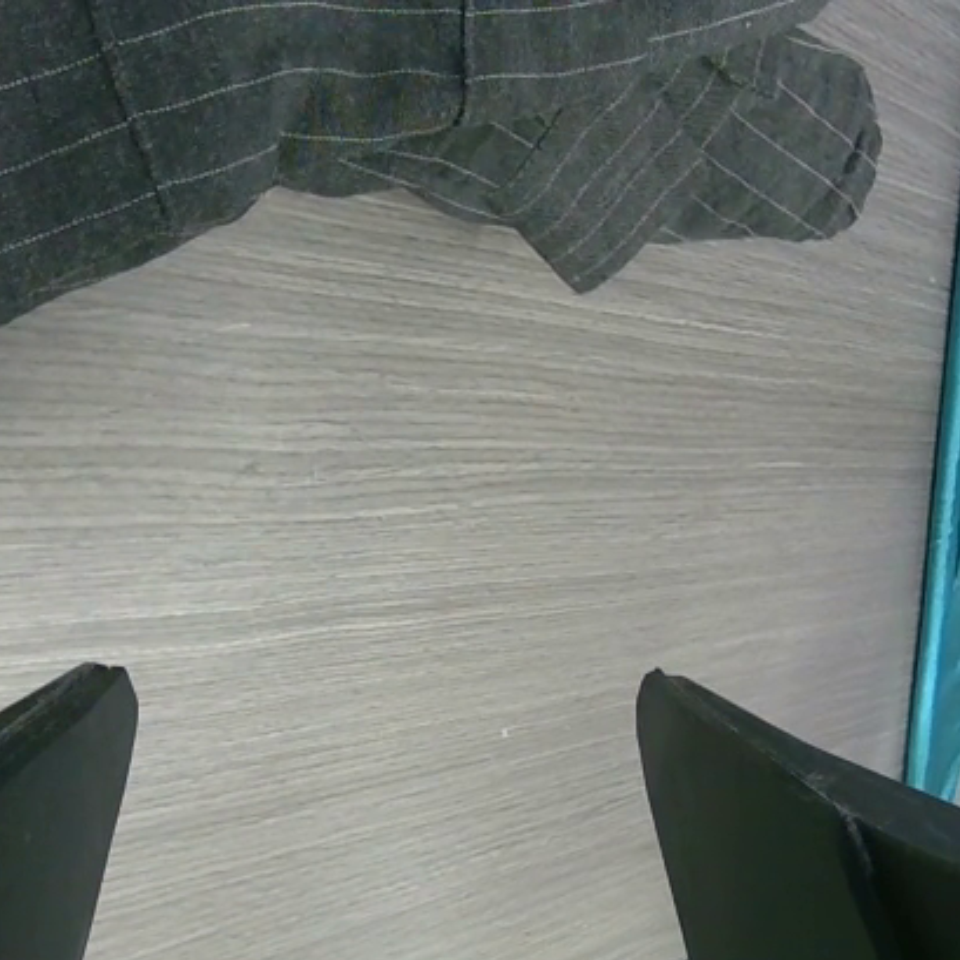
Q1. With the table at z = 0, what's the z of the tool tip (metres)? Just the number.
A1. 0.107

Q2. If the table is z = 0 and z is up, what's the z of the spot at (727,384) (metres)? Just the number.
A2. 0.000

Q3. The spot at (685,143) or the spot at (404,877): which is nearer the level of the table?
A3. spot at (404,877)

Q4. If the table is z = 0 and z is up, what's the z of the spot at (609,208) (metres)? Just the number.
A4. 0.045

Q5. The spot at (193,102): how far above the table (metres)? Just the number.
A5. 0.053

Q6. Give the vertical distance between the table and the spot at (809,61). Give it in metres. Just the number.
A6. 0.055

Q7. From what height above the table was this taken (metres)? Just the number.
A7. 0.214

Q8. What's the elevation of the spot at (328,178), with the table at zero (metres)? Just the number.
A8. 0.040

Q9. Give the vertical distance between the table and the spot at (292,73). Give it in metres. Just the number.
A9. 0.050

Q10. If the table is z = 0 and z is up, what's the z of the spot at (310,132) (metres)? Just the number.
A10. 0.048

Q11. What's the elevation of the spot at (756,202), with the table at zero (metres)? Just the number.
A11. 0.047

